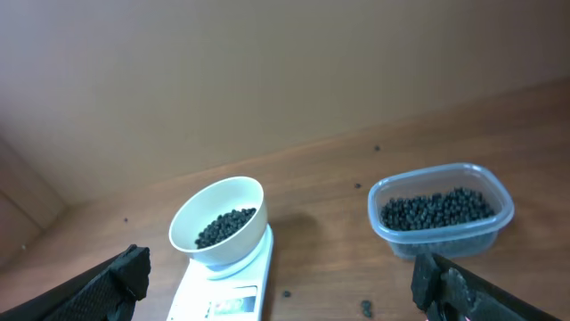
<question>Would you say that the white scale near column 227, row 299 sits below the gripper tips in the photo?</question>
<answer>Yes.</answer>
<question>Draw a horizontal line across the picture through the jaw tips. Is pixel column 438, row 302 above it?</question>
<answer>No.</answer>
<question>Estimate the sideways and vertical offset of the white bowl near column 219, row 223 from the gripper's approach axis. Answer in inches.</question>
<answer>Aligning the claw with the white bowl near column 219, row 223 in the gripper's own frame takes 4.4 inches to the left and 9.4 inches down.</answer>
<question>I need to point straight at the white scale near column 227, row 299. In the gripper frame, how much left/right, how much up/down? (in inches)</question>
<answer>Go 3.2 inches to the left and 11.4 inches down.</answer>
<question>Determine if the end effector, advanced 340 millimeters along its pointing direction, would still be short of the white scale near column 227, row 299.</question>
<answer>no</answer>
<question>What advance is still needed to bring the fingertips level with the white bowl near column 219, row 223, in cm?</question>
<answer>34.2 centimeters along the approach axis.</answer>
